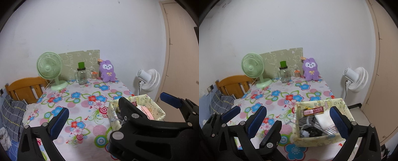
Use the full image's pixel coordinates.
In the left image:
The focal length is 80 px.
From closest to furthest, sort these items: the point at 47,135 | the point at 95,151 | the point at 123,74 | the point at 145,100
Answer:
1. the point at 47,135
2. the point at 95,151
3. the point at 145,100
4. the point at 123,74

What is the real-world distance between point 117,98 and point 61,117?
1.371ft

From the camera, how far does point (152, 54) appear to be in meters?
0.80

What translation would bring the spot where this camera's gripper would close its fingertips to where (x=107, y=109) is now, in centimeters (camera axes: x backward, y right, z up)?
(-25.9, 3.6, -8.6)

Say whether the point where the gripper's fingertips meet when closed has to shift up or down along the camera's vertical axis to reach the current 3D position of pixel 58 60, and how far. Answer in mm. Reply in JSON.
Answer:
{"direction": "up", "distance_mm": 216}

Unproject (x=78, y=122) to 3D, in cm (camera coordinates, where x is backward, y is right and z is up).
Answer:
(-31.8, -9.9, -16.3)

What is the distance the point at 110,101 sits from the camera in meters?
0.29

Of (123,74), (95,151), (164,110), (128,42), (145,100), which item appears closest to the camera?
(95,151)

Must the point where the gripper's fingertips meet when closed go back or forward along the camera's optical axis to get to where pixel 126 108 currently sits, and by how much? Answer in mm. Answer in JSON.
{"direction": "back", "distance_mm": 51}

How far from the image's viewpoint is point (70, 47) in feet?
1.99

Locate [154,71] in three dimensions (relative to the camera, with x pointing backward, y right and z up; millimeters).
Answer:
(-686, 600, 170)

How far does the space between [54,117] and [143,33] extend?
1.07m

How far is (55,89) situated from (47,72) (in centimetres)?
17.3

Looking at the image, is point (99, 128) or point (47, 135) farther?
point (99, 128)

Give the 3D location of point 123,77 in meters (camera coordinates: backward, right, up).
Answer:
(-0.872, 0.278, 0.112)

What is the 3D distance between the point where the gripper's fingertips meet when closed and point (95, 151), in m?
0.20

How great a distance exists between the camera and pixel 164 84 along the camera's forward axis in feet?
3.03

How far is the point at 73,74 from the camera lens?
0.73 m

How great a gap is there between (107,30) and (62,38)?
44.0 cm

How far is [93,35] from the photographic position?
59.8cm

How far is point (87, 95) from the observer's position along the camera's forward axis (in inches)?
20.10

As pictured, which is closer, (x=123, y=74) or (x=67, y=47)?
(x=67, y=47)

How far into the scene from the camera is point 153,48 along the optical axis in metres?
0.76

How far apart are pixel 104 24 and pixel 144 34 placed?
520 mm

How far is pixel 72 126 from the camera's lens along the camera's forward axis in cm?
29.3

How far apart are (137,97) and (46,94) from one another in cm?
64.5

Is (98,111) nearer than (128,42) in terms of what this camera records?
Yes
